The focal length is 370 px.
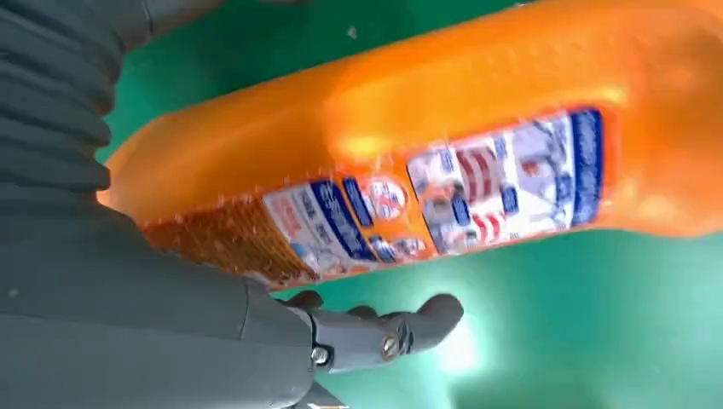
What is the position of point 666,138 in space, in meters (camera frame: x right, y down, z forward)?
(0.080, -0.018, 0.095)

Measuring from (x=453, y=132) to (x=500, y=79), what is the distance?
19 millimetres

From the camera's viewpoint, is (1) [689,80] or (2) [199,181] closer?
(1) [689,80]

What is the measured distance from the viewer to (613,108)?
0.315 feet

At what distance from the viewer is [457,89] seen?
0.348 ft

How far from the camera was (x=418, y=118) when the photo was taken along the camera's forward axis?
10.9 cm

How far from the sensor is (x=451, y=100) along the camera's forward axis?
0.349 feet

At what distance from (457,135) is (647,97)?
48 millimetres

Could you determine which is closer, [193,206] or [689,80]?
[689,80]

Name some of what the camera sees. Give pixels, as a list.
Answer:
- labelled bottle (477,170)

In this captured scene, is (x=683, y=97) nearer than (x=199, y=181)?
Yes

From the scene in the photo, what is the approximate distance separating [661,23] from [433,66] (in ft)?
0.187

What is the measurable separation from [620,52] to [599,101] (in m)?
0.014

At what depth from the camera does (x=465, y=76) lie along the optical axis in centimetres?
10.6

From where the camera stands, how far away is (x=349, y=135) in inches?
4.47

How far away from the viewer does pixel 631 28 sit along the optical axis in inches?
3.73

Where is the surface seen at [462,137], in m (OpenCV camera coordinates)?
(0.029, -0.020, 0.105)

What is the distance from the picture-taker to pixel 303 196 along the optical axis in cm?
12.0
